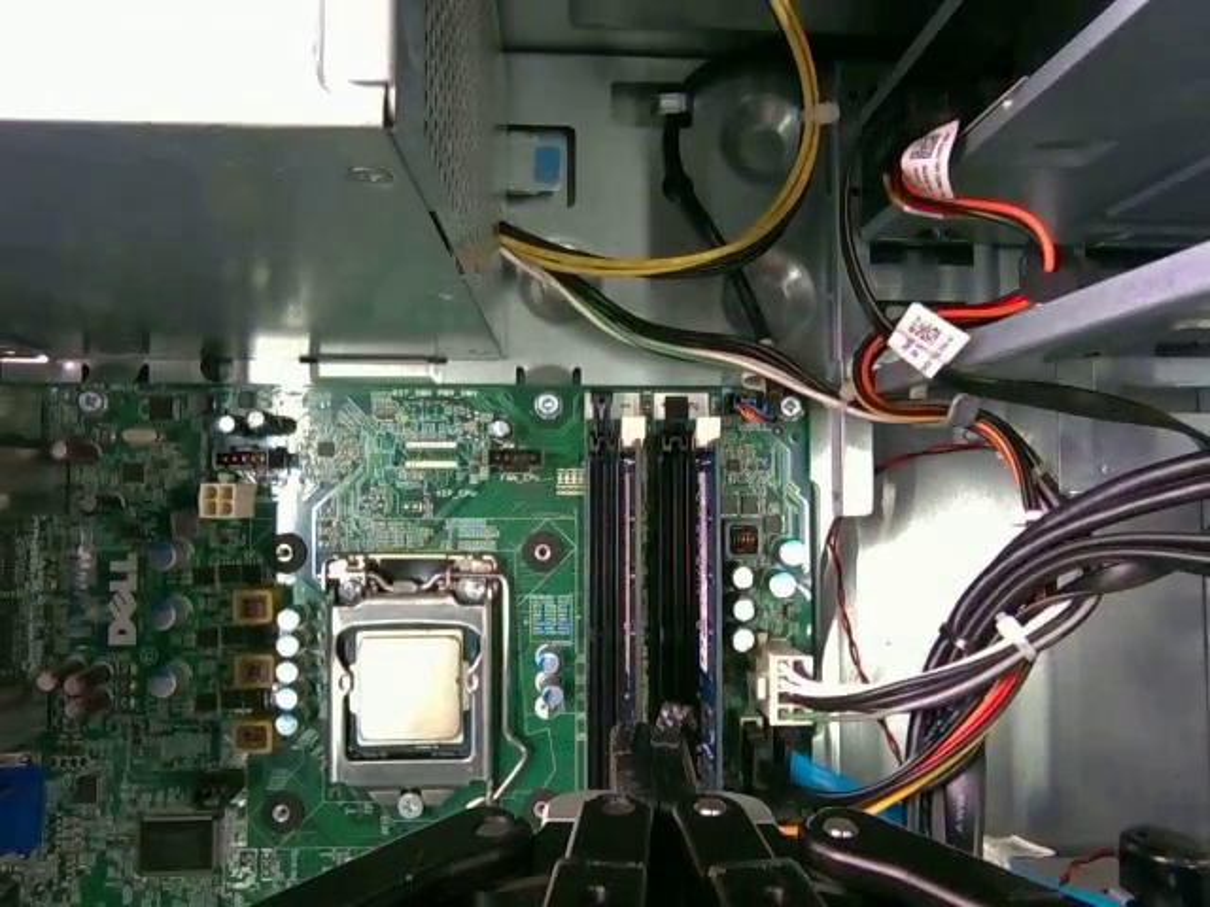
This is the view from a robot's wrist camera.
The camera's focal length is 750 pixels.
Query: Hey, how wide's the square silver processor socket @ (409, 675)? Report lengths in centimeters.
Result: 3.0 cm
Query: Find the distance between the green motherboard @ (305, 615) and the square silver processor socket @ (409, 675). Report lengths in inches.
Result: 1.4 in
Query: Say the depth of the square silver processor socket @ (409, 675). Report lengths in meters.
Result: 0.213 m
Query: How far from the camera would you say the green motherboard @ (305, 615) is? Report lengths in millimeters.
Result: 216 mm
